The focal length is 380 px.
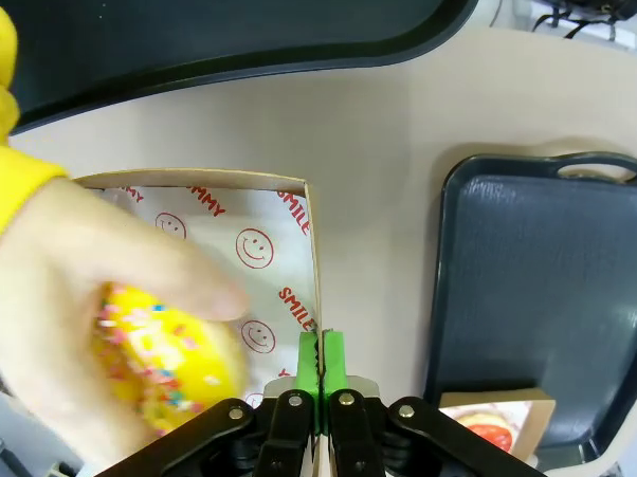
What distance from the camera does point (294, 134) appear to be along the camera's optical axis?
30.4cm

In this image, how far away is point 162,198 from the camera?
0.495 ft

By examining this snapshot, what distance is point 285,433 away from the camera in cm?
8.6

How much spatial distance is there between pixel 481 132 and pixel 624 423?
46.7 cm

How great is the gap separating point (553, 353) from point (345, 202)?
27.0 centimetres

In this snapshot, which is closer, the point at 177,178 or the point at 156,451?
the point at 156,451

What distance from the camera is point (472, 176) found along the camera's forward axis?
28.5cm

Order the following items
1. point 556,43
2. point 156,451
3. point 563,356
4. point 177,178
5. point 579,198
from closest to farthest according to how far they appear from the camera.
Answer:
point 156,451 → point 177,178 → point 556,43 → point 579,198 → point 563,356

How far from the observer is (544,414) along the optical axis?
331mm

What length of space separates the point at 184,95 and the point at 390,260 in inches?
9.10

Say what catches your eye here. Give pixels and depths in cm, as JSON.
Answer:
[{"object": "paper box", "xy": [240, 244], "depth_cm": 14.3}]

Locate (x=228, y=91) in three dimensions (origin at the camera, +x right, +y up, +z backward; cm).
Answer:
(-7.5, 12.3, -29.8)

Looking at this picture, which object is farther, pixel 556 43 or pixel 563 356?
pixel 563 356

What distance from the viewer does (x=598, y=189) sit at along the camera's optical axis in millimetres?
274

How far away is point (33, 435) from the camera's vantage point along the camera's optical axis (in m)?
2.39

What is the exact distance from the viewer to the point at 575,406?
36.2 cm

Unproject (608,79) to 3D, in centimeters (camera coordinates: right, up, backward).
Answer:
(24.8, 13.8, -24.1)

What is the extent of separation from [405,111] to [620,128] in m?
0.20
